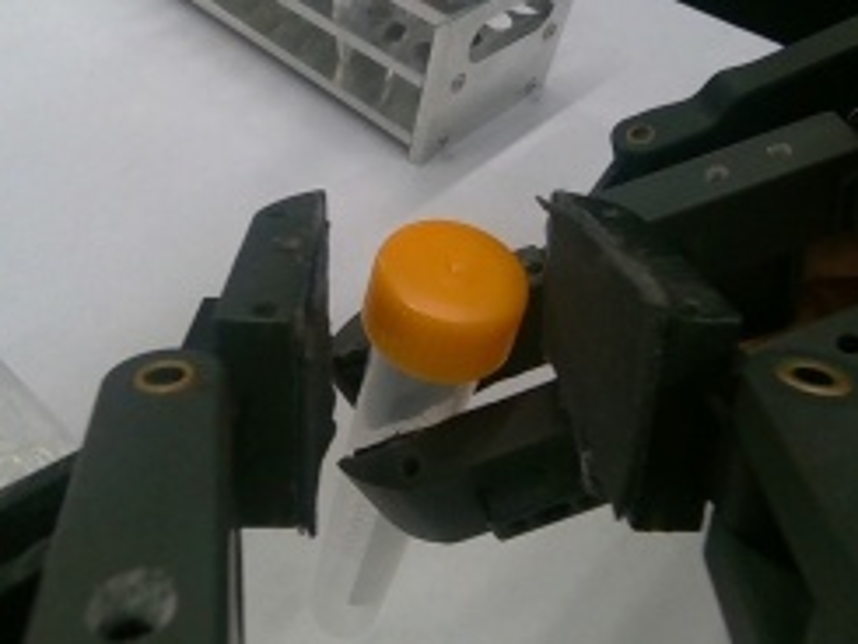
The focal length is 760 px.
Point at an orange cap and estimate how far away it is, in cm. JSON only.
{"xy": [446, 295], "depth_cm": 9.9}
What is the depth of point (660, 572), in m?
0.22
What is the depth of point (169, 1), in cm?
41.4
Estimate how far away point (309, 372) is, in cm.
8.2
